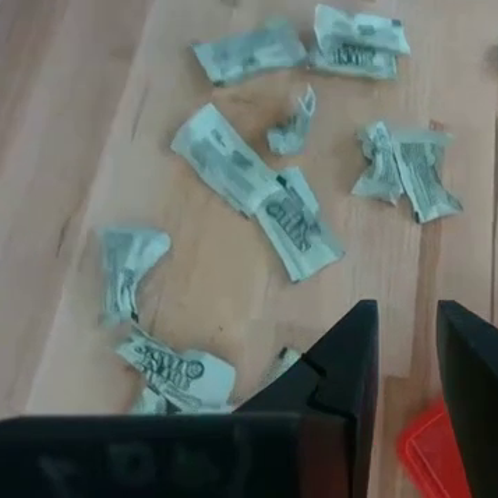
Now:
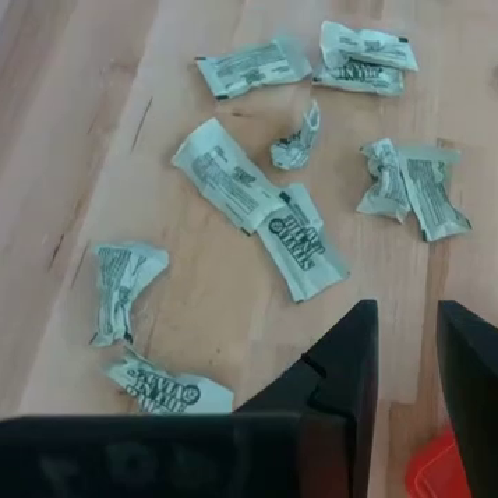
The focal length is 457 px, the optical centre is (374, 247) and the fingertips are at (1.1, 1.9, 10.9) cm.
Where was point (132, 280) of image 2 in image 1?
[137, 262]
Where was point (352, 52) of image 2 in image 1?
[346, 36]
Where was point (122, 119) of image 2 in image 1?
[120, 106]
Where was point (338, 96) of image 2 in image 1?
[332, 81]
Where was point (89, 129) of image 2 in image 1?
[90, 116]
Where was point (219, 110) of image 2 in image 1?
[216, 96]
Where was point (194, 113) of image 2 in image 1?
[191, 99]
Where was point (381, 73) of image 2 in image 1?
[374, 57]
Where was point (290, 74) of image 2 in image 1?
[285, 59]
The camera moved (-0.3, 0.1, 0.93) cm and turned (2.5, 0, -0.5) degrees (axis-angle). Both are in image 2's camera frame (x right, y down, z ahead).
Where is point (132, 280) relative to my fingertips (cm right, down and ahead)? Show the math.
Same point in image 1: (137, 262)
Lens distortion: small
Corrected for the turn = (137, 262) rotated by (-2.5, 0, 0.5) degrees = (136, 280)
Disparity in x = 136 - 132 = 4 px, too small to triangulate
Depth ≈ 21.2 cm
Right of the camera = (x - centre x) · depth / focal length = (132 - 374) · 21.2 / 457 = -11.2 cm
Down from the camera = (y - centre y) · depth / focal length = (280 - 247) · 21.2 / 457 = 1.5 cm
From the fingertips = (right, down, depth) - fingertips = (-11.2, 1.5, 21.2) - (1.1, 1.9, 10.9) = (-12.3, -0.4, 10.3) cm
Between the fingers? no
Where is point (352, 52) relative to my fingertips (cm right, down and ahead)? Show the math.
Same point in image 1: (346, 36)
Lens distortion: small
Corrected for the turn = (346, 36) rotated by (-2.5, 0, 0.5) degrees = (348, 59)
Disparity in y = 59 - 52 = 7 px, too small to triangulate
Depth ≈ 27.4 cm
Right of the camera = (x - centre x) · depth / focal length = (352 - 374) · 27.4 / 457 = -1.3 cm
Down from the camera = (y - centre y) · depth / focal length = (52 - 247) · 27.4 / 457 = -11.7 cm
From the fingertips = (right, down, depth) - fingertips = (-1.3, -11.7, 27.4) - (1.1, 1.9, 10.9) = (-2.4, -13.6, 16.5) cm
Between the fingers? no
